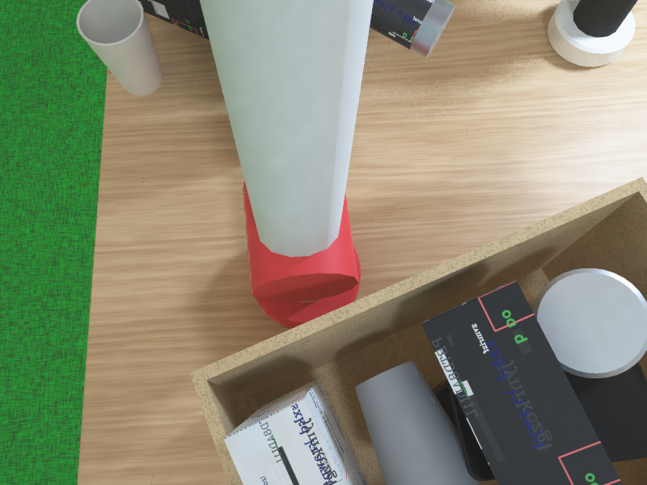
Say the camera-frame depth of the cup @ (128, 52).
Roughly 64.3cm.
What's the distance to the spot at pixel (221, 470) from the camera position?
Roughly 58.4cm.
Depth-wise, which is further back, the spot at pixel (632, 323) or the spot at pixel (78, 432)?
The spot at pixel (78, 432).
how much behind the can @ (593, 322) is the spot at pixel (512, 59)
Roughly 31.1cm.
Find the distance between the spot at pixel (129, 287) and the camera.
Roughly 65.0cm.
